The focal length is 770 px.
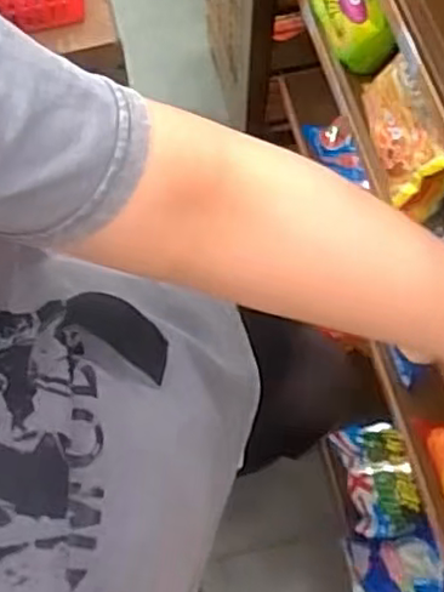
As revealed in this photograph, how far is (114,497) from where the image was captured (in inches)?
18.77

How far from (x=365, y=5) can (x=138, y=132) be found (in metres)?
0.58

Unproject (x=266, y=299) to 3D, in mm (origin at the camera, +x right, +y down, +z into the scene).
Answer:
(23, 1, 407)

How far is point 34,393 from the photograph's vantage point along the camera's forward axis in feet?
1.44

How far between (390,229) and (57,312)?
19.6 centimetres

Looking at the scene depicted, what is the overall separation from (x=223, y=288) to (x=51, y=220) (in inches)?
4.31

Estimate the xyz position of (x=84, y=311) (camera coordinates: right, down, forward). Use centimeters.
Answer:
(-8.9, 0.9, 50.5)

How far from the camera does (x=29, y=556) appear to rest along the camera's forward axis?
40.7 centimetres

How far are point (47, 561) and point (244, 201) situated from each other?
206 mm

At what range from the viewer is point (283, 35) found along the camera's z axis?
49.53 inches

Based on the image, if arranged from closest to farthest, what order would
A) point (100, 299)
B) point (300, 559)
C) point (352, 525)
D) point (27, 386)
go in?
point (27, 386)
point (100, 299)
point (352, 525)
point (300, 559)

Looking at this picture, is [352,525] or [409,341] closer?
[409,341]

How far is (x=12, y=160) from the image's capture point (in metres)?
0.30

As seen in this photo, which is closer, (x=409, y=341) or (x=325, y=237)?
(x=325, y=237)

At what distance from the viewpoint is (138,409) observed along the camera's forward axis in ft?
1.68

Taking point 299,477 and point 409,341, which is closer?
point 409,341

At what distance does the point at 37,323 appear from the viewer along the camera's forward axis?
455mm

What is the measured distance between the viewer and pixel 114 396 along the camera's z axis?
0.50m

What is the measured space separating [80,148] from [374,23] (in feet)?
2.01

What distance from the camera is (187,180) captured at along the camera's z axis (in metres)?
0.36

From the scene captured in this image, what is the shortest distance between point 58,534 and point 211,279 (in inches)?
6.03

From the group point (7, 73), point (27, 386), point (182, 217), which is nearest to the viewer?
point (7, 73)

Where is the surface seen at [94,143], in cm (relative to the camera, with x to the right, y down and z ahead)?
(-5.4, -6.4, 31.9)
